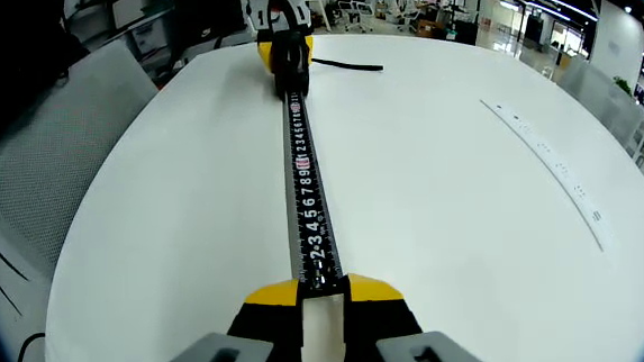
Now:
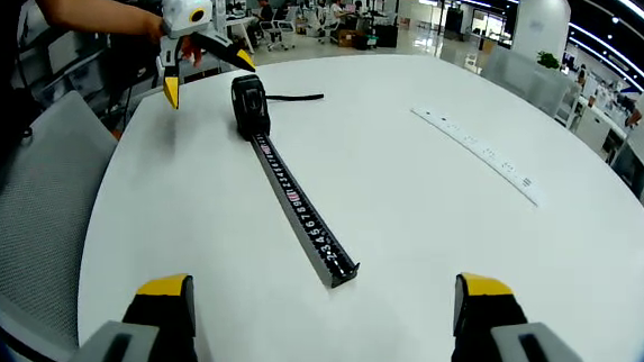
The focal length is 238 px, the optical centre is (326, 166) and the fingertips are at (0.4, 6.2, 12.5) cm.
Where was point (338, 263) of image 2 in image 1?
[322, 266]
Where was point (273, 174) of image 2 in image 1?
[290, 134]
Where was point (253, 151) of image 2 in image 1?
[281, 109]
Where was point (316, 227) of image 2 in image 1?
[314, 208]
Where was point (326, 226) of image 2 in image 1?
[327, 210]
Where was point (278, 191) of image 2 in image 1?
[287, 154]
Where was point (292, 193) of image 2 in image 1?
[304, 159]
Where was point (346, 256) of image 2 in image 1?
[337, 261]
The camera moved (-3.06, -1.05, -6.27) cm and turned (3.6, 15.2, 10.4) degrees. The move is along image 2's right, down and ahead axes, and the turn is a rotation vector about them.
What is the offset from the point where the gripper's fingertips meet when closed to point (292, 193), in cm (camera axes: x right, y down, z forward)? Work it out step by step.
In image 1: (304, 159)
Lens distortion: small
Without the rotation = (304, 159) rotated by (-3.6, -15.2, -10.4) degrees = (238, 184)
Parallax in x = 238 - 292 = -54 px
Pixels from centre = 238 - 326 = -88 px
Depth = (focal length × move right - pixels from centre × move ahead) / parallax = (238 × (-3.06) - (-88) × (-6.27)) / (-54) = (-728.28 - 551.76) / (-54) = -1280.04 / (-54) = 23.7 cm
Right of the camera = (x - centre x) × depth / focal length = (292 - 326) × 23.7 / 238 = -3.4 cm
Down from the camera = (y - centre y) × depth / focal length = (193 - 166) × 23.7 / 238 = 2.7 cm
Offset = (right, down, depth) - fingertips = (-3.4, 2.7, 23.7) - (0.4, 6.2, 12.5) = (-3.8, -3.5, 11.2) cm
If I closed now, would that point be between the fingertips? no
